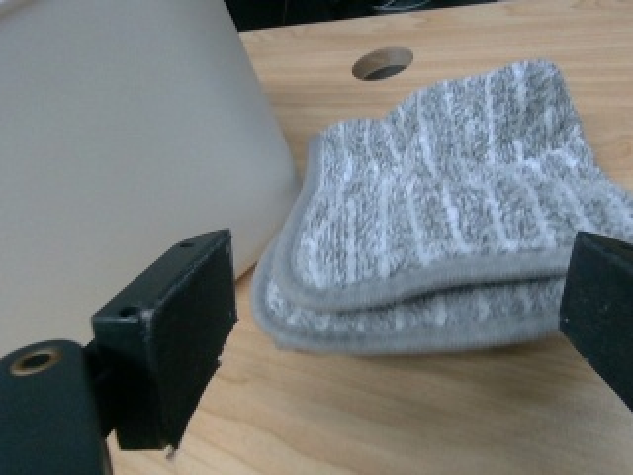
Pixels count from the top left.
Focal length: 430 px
Q1. Is the folded towel at (452,216) more than 90 millimeters from where the picture was taken? Reply YES or NO.
A1. YES

Q2. How much distance lies between the folded towel at (452,216) and the spot at (434,406), point to point?
A2. 72 millimeters

Q3. What's the depth to the spot at (113,74)?
A3. That's 159 millimeters.

